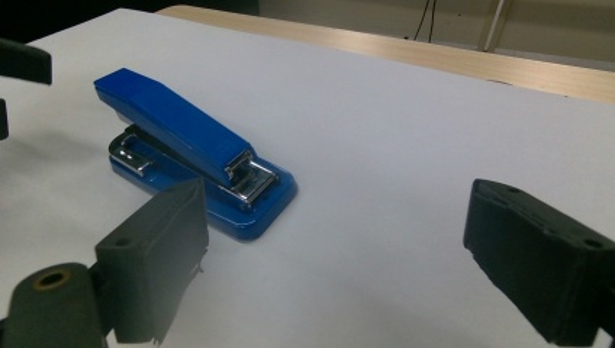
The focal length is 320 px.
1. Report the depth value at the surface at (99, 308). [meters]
0.061 meters
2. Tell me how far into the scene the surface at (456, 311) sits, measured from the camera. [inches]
5.3 inches
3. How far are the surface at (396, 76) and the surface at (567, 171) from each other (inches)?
5.8 inches
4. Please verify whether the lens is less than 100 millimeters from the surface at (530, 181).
No
